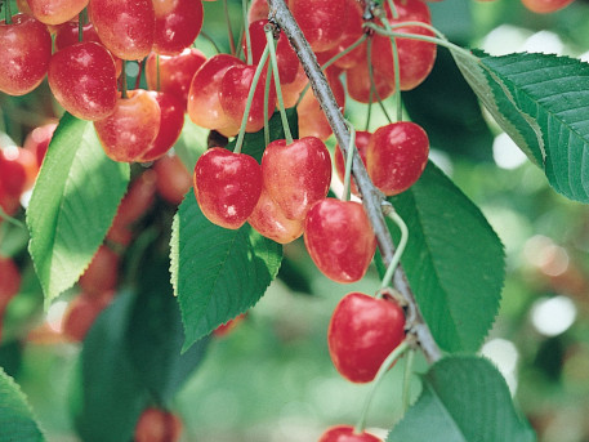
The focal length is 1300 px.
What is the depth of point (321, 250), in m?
0.325
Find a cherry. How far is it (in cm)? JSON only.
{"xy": [364, 335], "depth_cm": 31.0}
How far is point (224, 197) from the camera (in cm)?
35.4
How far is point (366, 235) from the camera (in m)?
0.325
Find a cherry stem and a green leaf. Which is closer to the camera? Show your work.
Cherry stem: at (277, 83), depth ≈ 34.9 cm
Green leaf: at (72, 204), depth ≈ 45.7 cm
Compare the depths: 34.9 < 45.7
Closer to the camera: cherry stem
